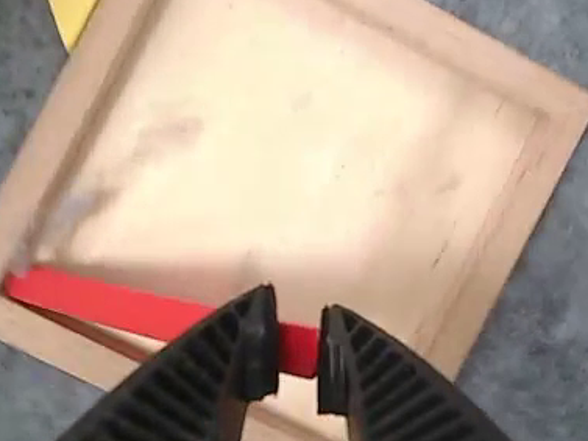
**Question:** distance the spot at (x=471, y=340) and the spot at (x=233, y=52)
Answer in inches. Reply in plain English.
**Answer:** The distance of the spot at (x=471, y=340) from the spot at (x=233, y=52) is about 3.8 inches.

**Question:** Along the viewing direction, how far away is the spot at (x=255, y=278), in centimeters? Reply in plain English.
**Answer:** Along the camera's viewing axis, the spot at (x=255, y=278) is 18.2 centimeters out.

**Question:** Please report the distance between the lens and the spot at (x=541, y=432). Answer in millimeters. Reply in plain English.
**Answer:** From where the picture was taken, the spot at (x=541, y=432) is about 188 millimeters away.

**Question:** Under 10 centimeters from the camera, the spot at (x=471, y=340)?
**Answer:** No

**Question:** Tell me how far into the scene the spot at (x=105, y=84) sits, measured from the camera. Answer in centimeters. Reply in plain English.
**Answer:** The distance from the camera to the spot at (x=105, y=84) is 17.5 centimeters.

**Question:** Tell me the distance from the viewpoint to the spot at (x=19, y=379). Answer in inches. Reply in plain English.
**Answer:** From the viewpoint of this photo, the spot at (x=19, y=379) is 7.2 inches away.

